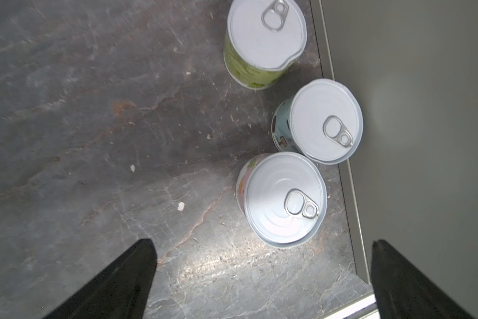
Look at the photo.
The remaining forward travel before the fingers are even with the white-blue can at (x=325, y=121) is 125 mm.
Along the tool axis, the pale pink can at (x=284, y=199) sits beyond the tool tip by 82 mm.
Projected onto the approach axis, the distance from the fingertips to the green-labelled can at (x=265, y=34) comes to 154 mm.
The left/right displacement of the green-labelled can at (x=265, y=34) relative to the tool tip is 7 mm to the right.
For the fingers to line up with the pale pink can at (x=284, y=199), the hand should shift 23 mm to the right.
To face the green-labelled can at (x=265, y=34) head-on, the arm should shift in its camera frame up.
Seen from the wrist camera, the white-blue can at (x=325, y=121) is offset from the fingertips by 64 mm to the right.
